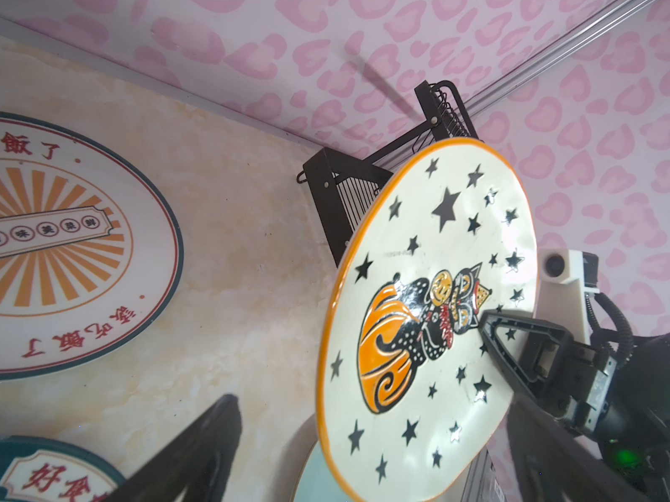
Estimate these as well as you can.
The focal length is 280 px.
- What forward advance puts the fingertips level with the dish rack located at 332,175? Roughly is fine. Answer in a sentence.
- Ignoring sideways offset, the dish rack located at 332,175 is ahead of the fingertips along the gripper's axis by 38 centimetres.
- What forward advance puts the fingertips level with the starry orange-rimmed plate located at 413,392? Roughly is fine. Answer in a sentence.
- Ignoring sideways offset, the starry orange-rimmed plate located at 413,392 is ahead of the fingertips along the gripper's axis by 6 centimetres.
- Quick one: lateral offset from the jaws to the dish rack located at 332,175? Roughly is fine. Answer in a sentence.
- The side offset from the fingertips to the dish rack located at 332,175 works out to 5 centimetres left.
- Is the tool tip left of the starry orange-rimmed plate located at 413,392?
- yes
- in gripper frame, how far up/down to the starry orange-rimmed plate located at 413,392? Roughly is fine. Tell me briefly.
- It's 7 centimetres down.
